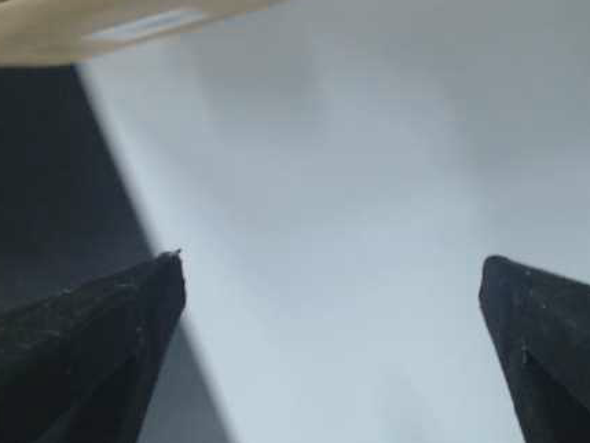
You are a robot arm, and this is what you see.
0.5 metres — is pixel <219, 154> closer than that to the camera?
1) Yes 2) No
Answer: 1) Yes
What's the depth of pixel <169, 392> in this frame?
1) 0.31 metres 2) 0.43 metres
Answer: 1) 0.31 metres
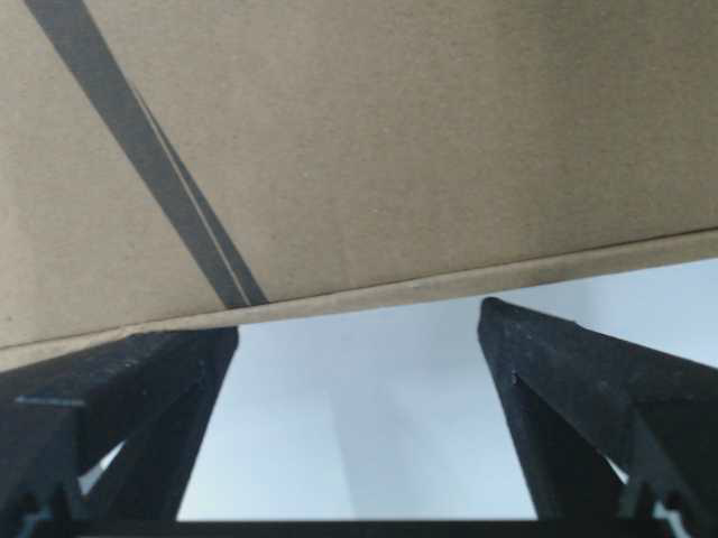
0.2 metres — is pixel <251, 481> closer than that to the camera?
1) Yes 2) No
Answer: 2) No
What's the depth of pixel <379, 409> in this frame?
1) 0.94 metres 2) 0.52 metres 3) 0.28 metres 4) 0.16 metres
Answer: 3) 0.28 metres
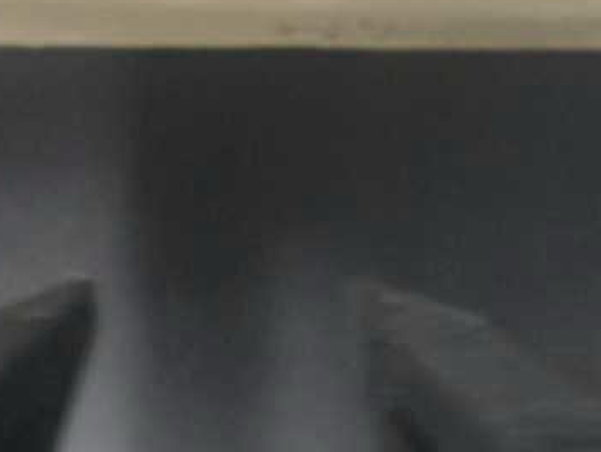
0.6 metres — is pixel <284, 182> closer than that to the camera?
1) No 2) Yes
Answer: 2) Yes
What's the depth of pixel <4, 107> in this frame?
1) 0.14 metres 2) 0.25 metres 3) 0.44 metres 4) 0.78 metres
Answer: 2) 0.25 metres
